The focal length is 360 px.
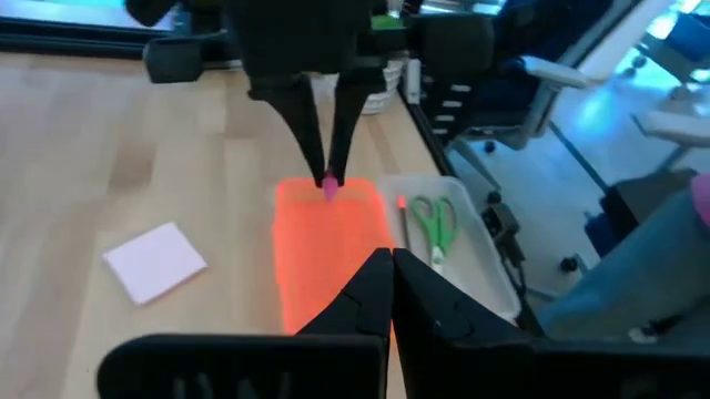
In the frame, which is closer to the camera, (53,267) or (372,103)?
(53,267)

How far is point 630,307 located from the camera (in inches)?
30.91

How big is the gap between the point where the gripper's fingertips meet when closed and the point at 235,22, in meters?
0.106

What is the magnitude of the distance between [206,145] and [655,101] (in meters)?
3.859

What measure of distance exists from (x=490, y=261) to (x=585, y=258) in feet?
4.955

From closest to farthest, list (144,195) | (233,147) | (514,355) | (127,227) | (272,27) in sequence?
(514,355) → (272,27) → (127,227) → (144,195) → (233,147)

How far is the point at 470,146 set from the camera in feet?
6.735

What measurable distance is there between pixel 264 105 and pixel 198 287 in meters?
0.339

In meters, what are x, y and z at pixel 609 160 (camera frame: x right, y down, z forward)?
(1.621, -0.278, 2.295)

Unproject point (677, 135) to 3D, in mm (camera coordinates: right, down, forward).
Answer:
(813, -172, 905)

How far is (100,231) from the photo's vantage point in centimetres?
40.7

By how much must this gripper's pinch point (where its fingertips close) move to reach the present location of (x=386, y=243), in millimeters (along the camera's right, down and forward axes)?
(27, 33, 357)

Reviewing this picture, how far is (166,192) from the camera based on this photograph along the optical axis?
18.06 inches

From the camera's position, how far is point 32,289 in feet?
1.157

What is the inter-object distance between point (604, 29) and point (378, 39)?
146.0 centimetres

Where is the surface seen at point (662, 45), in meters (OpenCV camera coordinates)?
(2.664, -1.376, 3.110)

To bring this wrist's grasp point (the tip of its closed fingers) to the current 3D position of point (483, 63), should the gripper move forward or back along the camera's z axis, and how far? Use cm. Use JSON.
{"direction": "forward", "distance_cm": 8.1}

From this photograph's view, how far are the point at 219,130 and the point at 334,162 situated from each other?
1.234 ft

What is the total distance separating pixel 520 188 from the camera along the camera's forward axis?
1.907m

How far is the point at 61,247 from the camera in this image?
38.5 centimetres

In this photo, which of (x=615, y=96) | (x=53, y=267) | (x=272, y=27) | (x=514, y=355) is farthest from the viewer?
(x=615, y=96)

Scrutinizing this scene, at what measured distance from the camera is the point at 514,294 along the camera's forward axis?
1.416ft

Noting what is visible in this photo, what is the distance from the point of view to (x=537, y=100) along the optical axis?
1.420 metres

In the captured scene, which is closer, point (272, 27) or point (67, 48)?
point (272, 27)

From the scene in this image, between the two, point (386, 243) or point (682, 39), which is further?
point (682, 39)

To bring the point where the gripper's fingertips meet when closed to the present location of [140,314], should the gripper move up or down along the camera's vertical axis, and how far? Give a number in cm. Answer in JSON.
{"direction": "down", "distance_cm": 9.3}

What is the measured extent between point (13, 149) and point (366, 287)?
583 mm
